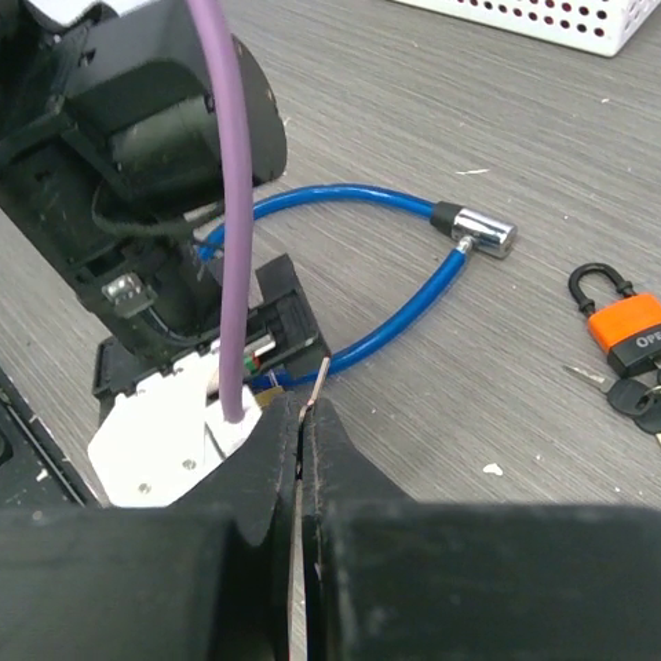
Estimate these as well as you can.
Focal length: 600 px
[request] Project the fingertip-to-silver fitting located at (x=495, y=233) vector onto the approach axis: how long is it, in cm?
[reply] 23.7 cm.
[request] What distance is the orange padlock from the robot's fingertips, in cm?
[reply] 28.2 cm.
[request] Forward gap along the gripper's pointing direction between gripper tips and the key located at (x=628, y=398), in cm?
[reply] 11.3 cm.
